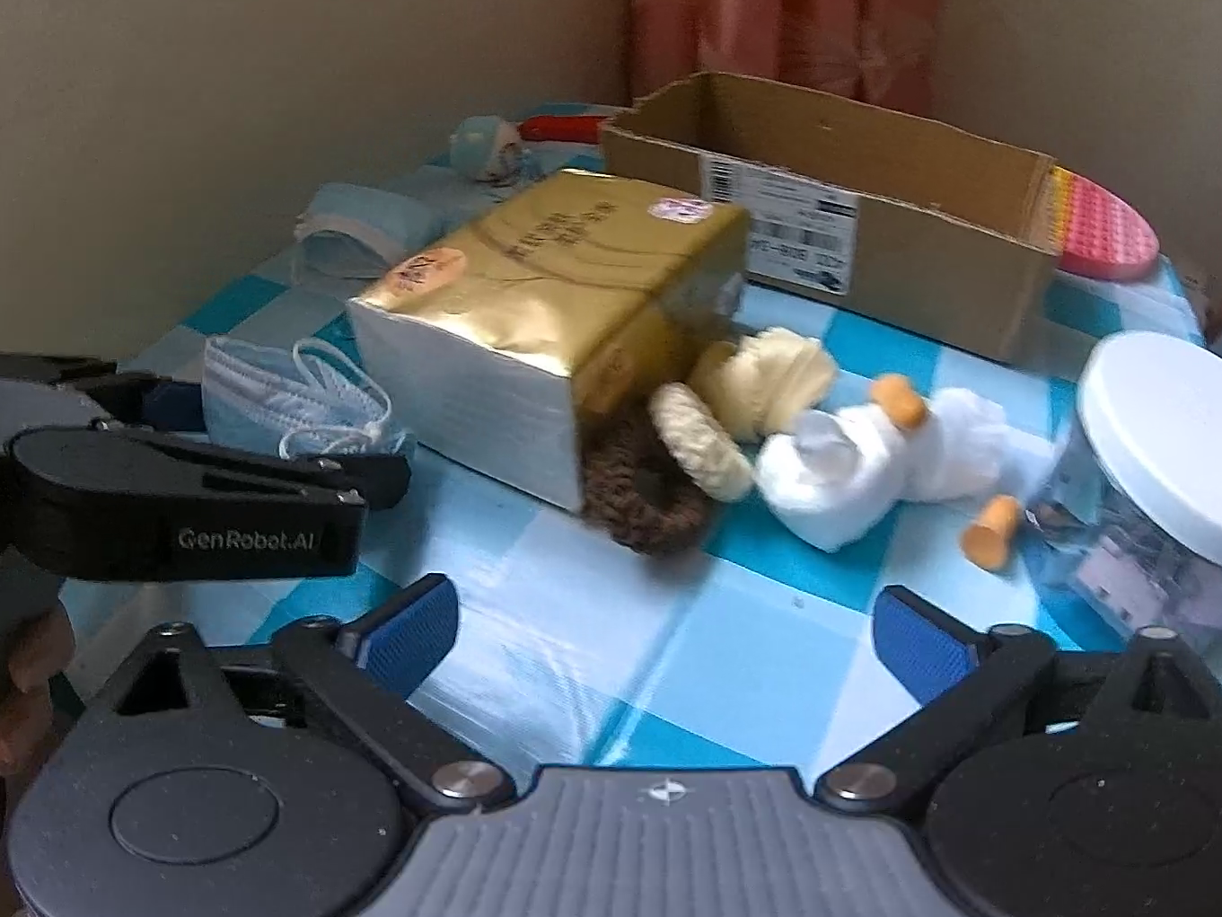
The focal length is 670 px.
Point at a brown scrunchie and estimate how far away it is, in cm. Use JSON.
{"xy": [642, 498], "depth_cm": 19.2}
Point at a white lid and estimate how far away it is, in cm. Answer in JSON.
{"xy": [1185, 433], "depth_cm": 15.4}
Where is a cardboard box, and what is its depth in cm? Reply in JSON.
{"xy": [921, 226], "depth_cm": 26.6}
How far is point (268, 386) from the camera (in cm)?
19.4
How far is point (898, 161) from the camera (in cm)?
36.9
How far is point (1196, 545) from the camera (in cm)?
13.6
